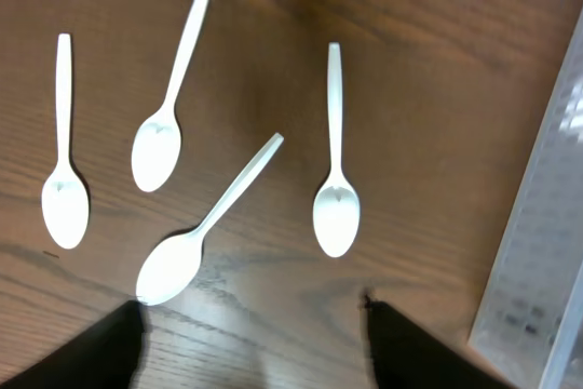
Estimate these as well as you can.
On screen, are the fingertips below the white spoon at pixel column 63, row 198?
yes

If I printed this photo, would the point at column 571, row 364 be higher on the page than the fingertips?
no

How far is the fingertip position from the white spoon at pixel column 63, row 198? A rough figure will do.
9 inches

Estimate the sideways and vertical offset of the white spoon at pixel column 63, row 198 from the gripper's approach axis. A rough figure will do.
6 inches to the left / 2 inches down

